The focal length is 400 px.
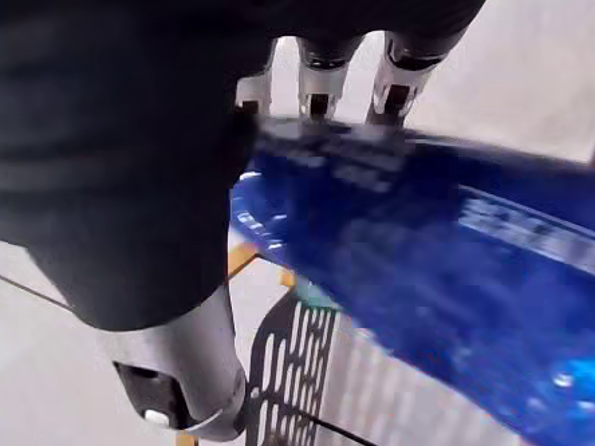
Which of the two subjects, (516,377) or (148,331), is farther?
(516,377)

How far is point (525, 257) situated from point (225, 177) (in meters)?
0.070

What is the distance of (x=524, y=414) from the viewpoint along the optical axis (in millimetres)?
98

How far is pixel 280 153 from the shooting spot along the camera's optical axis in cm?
12.4

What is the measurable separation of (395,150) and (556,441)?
81 mm

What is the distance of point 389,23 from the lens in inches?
3.09

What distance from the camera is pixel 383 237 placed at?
0.107 meters

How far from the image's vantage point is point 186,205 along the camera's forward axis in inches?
2.32

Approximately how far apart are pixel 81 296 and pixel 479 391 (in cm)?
9.4

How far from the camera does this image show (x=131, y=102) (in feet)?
0.150

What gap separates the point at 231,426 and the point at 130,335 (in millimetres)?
39

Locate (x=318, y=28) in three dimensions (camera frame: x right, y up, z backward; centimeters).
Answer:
(0.4, 3.5, -7.5)

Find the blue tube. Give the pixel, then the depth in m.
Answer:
(440, 289), 0.101 m

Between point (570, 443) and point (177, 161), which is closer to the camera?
point (177, 161)

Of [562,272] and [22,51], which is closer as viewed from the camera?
[22,51]

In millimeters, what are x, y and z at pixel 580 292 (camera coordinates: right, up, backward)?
(58, -15, -89)

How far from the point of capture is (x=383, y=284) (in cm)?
10.8

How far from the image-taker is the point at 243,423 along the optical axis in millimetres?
96
